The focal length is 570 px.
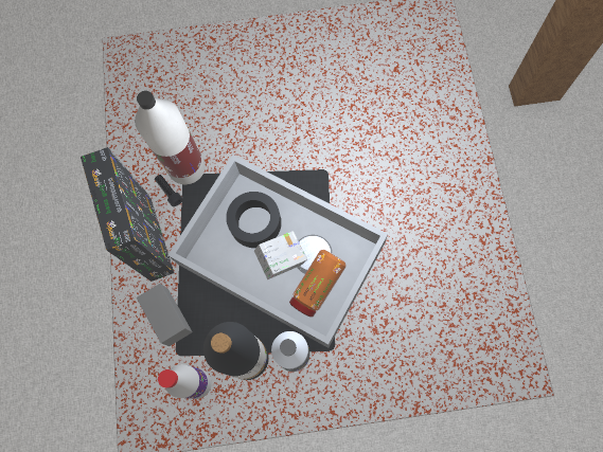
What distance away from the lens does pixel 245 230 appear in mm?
1286

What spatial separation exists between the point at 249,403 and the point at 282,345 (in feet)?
0.672

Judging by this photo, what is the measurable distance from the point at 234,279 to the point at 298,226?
184 millimetres

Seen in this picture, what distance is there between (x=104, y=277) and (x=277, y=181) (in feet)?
3.301

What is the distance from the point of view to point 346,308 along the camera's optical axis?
1.150 metres

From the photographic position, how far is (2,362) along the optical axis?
6.275 feet

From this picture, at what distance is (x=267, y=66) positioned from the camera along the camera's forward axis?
4.642 ft

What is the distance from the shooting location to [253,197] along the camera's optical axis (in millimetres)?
1257

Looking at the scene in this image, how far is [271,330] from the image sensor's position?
1.218m

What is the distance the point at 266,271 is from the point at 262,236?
0.090 metres

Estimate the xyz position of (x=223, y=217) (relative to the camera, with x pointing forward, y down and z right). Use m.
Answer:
(1.298, -0.019, -0.176)

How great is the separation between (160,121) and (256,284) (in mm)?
398

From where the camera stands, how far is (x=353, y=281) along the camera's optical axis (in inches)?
48.77

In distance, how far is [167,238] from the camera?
129.3 cm

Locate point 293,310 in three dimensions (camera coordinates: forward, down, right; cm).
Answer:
(122.6, 18.1, -1.8)

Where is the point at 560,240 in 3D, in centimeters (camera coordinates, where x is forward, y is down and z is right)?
(194.2, 5.1, 88.6)

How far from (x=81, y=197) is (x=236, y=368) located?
1349 millimetres

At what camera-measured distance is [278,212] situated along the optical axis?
124.4 cm
